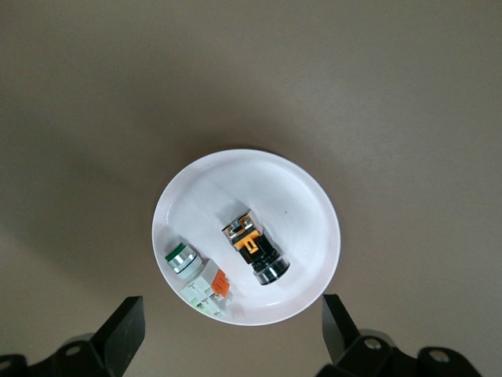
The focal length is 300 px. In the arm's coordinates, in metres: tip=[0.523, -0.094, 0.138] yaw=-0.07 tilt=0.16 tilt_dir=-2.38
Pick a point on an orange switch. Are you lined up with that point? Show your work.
Orange switch: at (253, 247)
Where the gripper would land: (253, 226)
Offset right in the picture ≈ 0.001 m
Offset up in the picture ≈ -0.018 m
Picture right, in the arm's axes = (cos(yaw), sin(yaw)) = (cos(-0.07), sin(-0.07)) = (0.998, -0.070)
Picture up, in the arm's axes = (-sin(yaw), cos(yaw)) = (0.070, 0.998)
Move = offset right × picture right + offset up × picture up = 0.001 × (0.998, -0.070) + (-0.018) × (0.070, 0.998) = (0.000, -0.018) m
Goal = tip + move = (0.523, -0.094) + (0.000, -0.018) = (0.523, -0.112) m
Distance to move = √(0.000² + (-0.018)²) = 0.018 m
Lined up (within 0.02 m)? 0.018 < 0.02, so yes
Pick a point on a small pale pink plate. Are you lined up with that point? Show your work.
Small pale pink plate: at (266, 181)
Where the gripper would land: (253, 226)
Offset right in the picture ≈ 0.011 m
Offset up in the picture ≈ 0.036 m
Picture right, in the arm's axes = (cos(yaw), sin(yaw)) = (cos(-0.07), sin(-0.07)) = (0.998, -0.070)
Picture up, in the arm's axes = (-sin(yaw), cos(yaw)) = (0.070, 0.998)
Move = offset right × picture right + offset up × picture up = 0.011 × (0.998, -0.070) + 0.036 × (0.070, 0.998) = (0.013, 0.035) m
Goal = tip + move = (0.523, -0.094) + (0.013, 0.035) = (0.536, -0.059) m
Distance to move = √(0.013² + 0.035²) = 0.037 m
Lined up (within 0.02 m)? 0.037 ≥ 0.02, so no
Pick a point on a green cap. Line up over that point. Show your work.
Green cap: at (197, 279)
Where the gripper would land: (253, 226)
Offset right in the picture ≈ -0.053 m
Offset up in the picture ≈ -0.054 m
Picture right, in the arm's axes = (cos(yaw), sin(yaw)) = (cos(-0.07), sin(-0.07)) = (0.998, -0.070)
Picture up, in the arm's axes = (-sin(yaw), cos(yaw)) = (0.070, 0.998)
Move = offset right × picture right + offset up × picture up = -0.053 × (0.998, -0.070) + (-0.054) × (0.070, 0.998) = (-0.057, -0.050) m
Goal = tip + move = (0.523, -0.094) + (-0.057, -0.050) = (0.466, -0.144) m
Distance to move = √((-0.057)² + (-0.050)²) = 0.076 m
Lined up to begin with (within 0.02 m)? 0.076 ≥ 0.02, so no
